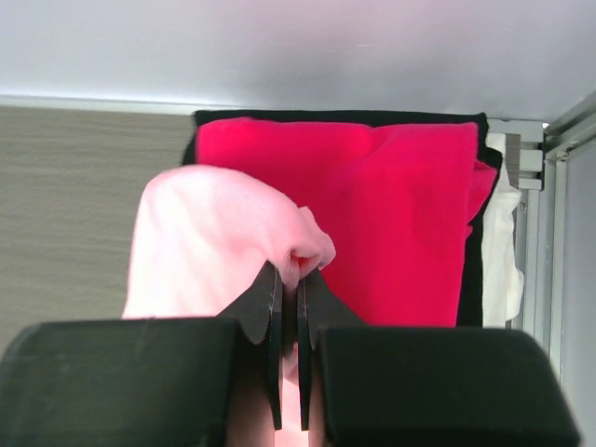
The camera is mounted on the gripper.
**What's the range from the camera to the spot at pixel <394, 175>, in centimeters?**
23.8 centimeters.

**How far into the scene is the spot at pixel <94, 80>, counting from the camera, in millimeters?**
378 millimeters.

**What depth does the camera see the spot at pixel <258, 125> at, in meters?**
0.274 meters.

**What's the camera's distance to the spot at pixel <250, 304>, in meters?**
0.094 meters.

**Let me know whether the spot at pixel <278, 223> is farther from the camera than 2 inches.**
Yep.

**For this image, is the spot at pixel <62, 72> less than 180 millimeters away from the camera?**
Nope.

